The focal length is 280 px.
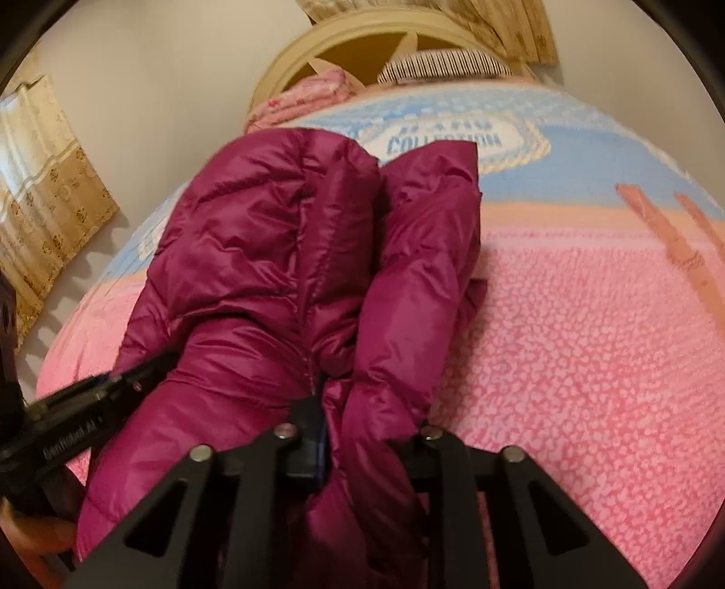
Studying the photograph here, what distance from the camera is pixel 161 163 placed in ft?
4.72

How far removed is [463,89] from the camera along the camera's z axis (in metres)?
0.67

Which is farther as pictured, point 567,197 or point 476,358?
point 567,197

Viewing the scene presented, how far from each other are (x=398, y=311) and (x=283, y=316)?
0.186 ft

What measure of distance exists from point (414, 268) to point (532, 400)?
0.08 m

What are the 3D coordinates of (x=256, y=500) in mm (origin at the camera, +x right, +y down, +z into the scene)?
(-22, 43, 49)

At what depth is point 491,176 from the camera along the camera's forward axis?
24.4 cm

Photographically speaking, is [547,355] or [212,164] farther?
[212,164]

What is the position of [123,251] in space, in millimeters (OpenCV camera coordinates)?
(-698, -171, 609)

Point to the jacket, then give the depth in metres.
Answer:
(281, 244), 0.127 metres

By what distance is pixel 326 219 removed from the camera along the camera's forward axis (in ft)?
0.34

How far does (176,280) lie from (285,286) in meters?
0.07

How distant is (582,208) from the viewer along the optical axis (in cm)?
17.4

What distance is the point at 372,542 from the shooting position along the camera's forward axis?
6.6 centimetres

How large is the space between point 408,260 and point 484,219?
0.14m

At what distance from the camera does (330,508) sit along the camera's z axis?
72mm

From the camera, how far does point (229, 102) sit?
1.44 m

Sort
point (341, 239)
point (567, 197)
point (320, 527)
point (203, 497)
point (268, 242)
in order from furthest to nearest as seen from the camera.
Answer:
point (567, 197), point (268, 242), point (341, 239), point (320, 527), point (203, 497)
